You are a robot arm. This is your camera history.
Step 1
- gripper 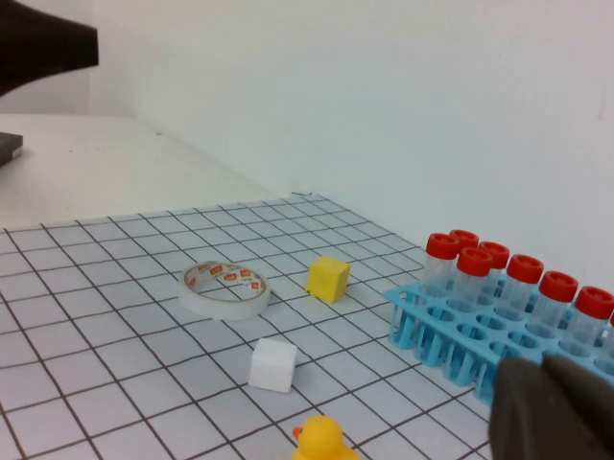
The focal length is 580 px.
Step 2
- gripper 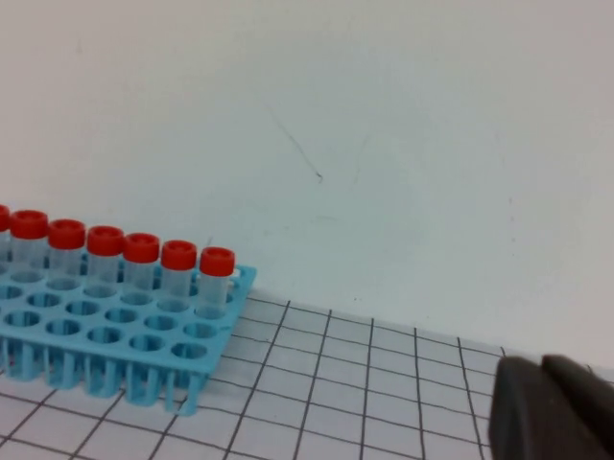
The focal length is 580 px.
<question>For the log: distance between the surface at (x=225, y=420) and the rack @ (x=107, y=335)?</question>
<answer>11.8 centimeters</answer>
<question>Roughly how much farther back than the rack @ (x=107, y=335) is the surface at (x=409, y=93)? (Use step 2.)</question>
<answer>10.4 centimeters</answer>
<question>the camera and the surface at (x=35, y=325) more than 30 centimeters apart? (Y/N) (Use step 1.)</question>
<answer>Y</answer>
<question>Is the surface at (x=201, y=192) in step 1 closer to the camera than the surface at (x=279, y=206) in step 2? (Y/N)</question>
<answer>N</answer>
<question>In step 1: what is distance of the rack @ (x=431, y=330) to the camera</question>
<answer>53.2 centimeters</answer>
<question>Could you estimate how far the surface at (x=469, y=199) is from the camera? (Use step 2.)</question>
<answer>61.2 centimeters</answer>
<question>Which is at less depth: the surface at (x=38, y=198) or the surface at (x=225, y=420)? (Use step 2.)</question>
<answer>the surface at (x=225, y=420)</answer>
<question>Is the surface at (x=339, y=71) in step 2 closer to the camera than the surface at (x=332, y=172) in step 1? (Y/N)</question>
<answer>Y</answer>
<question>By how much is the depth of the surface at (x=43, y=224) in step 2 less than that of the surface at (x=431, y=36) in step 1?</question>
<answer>24.1 centimeters</answer>
